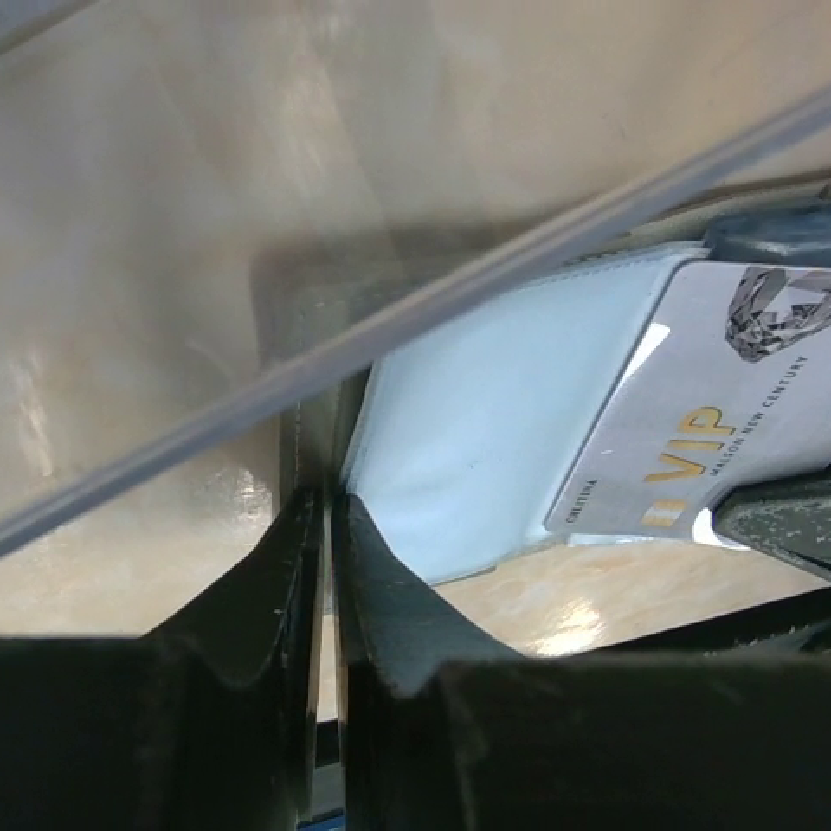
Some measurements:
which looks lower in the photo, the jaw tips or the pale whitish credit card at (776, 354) the jaw tips
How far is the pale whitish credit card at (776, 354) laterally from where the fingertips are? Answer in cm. 8.6 cm to the right
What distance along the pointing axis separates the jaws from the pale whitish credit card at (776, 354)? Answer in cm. roughly 1.8 cm
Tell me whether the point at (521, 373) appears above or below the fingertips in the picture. above
